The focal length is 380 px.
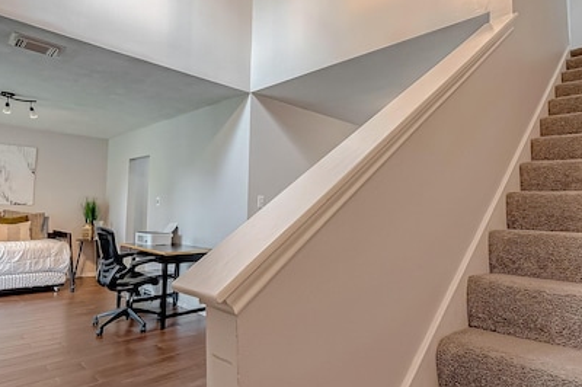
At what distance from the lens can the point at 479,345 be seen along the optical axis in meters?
1.20

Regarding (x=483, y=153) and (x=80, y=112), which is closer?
(x=483, y=153)

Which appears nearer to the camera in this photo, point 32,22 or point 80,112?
point 32,22

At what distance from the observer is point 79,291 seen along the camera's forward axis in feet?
16.9

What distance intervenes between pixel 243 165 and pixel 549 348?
3041 millimetres

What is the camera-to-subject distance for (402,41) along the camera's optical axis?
2.62m

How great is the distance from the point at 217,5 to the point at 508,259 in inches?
128

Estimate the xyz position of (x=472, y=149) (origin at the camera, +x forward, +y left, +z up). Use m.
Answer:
(1.53, -0.74, 0.18)

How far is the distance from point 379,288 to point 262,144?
3022mm

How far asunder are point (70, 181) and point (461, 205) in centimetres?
633

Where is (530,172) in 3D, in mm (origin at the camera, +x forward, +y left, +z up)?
(1915, -1236, 111)

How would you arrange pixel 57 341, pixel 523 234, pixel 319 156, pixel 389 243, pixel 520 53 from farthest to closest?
pixel 319 156 → pixel 57 341 → pixel 520 53 → pixel 523 234 → pixel 389 243

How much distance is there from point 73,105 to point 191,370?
343 cm

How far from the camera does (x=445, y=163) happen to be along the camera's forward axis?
1333 millimetres

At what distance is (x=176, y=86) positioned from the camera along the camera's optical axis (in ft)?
12.0

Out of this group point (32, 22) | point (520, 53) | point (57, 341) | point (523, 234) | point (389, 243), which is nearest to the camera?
point (389, 243)

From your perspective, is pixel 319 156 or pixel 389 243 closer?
pixel 389 243

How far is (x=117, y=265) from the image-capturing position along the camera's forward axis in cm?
356

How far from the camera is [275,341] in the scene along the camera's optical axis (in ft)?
2.54

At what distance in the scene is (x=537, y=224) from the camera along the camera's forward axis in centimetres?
167

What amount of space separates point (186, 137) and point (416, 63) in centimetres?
288

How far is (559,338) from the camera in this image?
3.95 ft

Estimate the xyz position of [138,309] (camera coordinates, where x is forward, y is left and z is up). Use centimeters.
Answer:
(406, 162, -124)
